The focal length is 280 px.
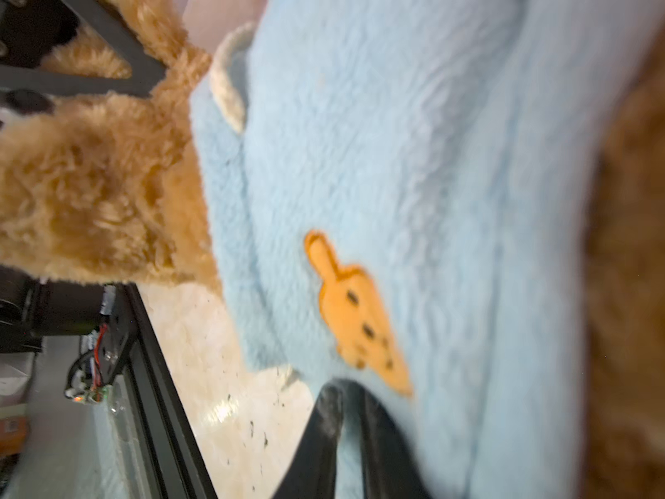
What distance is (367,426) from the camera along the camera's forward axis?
0.072 meters

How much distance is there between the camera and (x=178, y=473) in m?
0.222

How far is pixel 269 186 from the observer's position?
0.243 feet

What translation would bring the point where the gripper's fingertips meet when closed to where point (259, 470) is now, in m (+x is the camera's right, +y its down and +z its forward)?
(-0.046, 0.075, 0.076)

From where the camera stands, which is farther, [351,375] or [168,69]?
[168,69]

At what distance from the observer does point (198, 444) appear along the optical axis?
0.709ft

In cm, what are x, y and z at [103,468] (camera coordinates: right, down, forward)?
(-22.4, 20.2, 29.8)

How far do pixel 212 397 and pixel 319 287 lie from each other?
0.626 ft

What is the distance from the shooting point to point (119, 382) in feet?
1.035

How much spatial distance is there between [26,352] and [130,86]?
76.6 cm

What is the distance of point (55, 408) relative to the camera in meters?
0.453

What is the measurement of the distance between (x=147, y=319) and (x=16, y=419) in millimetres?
450

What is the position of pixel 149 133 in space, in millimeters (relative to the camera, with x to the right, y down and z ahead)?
(-68, -41, 107)

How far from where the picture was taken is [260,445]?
0.576 feet

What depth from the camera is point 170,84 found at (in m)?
0.116

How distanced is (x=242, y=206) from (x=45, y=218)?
7.1 cm

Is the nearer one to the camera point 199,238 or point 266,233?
point 266,233

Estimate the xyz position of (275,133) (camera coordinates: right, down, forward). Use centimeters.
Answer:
(-1.4, -2.7, 6.9)

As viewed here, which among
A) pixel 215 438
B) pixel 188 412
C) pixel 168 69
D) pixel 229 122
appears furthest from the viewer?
pixel 188 412

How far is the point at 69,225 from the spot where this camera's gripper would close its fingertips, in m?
0.109

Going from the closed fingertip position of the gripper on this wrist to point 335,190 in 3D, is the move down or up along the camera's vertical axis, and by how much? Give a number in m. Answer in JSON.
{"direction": "up", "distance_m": 0.058}

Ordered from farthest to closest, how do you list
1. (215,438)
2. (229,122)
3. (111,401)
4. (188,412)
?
1. (111,401)
2. (188,412)
3. (215,438)
4. (229,122)

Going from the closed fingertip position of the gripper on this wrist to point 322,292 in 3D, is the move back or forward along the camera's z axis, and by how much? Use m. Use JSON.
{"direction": "back", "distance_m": 0.025}

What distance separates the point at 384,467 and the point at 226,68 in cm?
9.7

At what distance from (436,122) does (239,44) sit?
0.193 feet

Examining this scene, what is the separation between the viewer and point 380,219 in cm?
5.4

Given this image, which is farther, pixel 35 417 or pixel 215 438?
pixel 35 417
